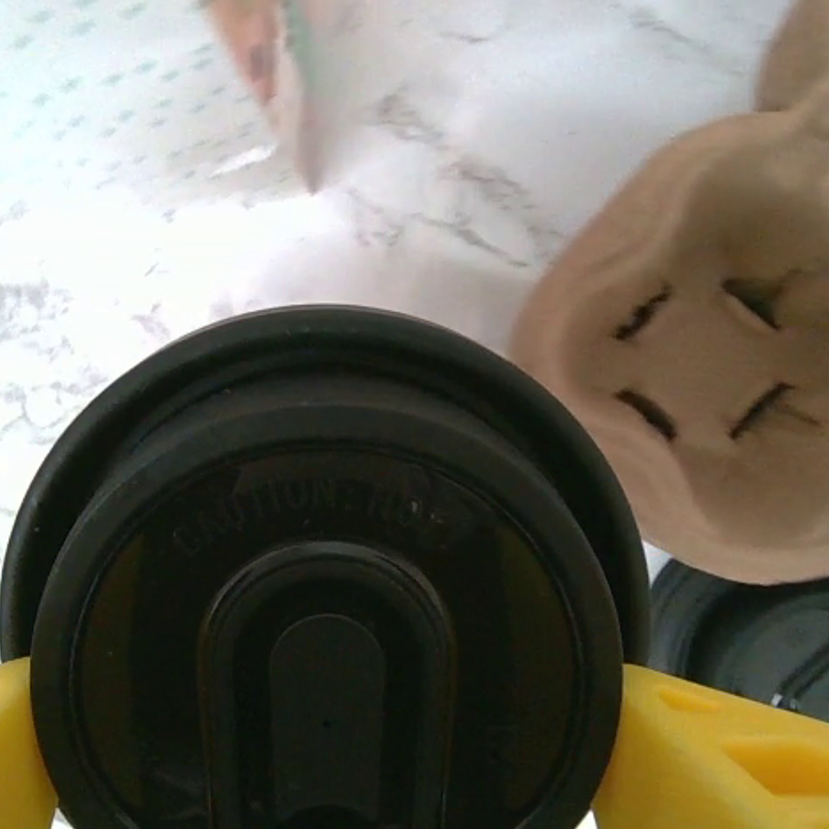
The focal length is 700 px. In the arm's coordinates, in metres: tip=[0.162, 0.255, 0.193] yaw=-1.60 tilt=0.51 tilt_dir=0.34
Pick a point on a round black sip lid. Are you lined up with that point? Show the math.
Round black sip lid: pixel (321, 585)
Going straight down, the gripper lands at: (323, 696)
Gap right in the picture ≈ 0.003 m
Gap up in the picture ≈ 0.017 m
Picture right, in the arm's axes = (cos(yaw), sin(yaw)) = (cos(-1.60), sin(-1.60)) = (-0.029, -1.000)
Picture up, in the arm's axes = (-sin(yaw), cos(yaw)) = (1.000, -0.029)
Move = gap right × picture right + gap up × picture up = 0.003 × (-0.029, -1.000) + 0.017 × (1.000, -0.029) = (0.017, -0.003) m
New position = tip + move = (0.162, 0.255) + (0.017, -0.003) = (0.179, 0.252) m
Distance to move = √(0.017² + (-0.003)²) = 0.017 m
Lined up (within 0.02 m)? 0.017 < 0.02, so yes
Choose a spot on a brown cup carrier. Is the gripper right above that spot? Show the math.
Brown cup carrier: pixel (720, 390)
Going straight down, the gripper lands at: (323, 696)
Gap right in the picture ≈ 0.095 m
Gap up in the picture ≈ 0.051 m
Picture right, in the arm's axes = (cos(yaw), sin(yaw)) = (cos(-1.60), sin(-1.60)) = (-0.029, -1.000)
Picture up, in the arm's axes = (-sin(yaw), cos(yaw)) = (1.000, -0.029)
Move = gap right × picture right + gap up × picture up = 0.095 × (-0.029, -1.000) + 0.051 × (1.000, -0.029) = (0.048, -0.096) m
New position = tip + move = (0.162, 0.255) + (0.048, -0.096) = (0.210, 0.159) m
Distance to move = √(0.048² + (-0.096)²) = 0.107 m
Lined up (within 0.02 m)? 0.107 ≥ 0.02, so no
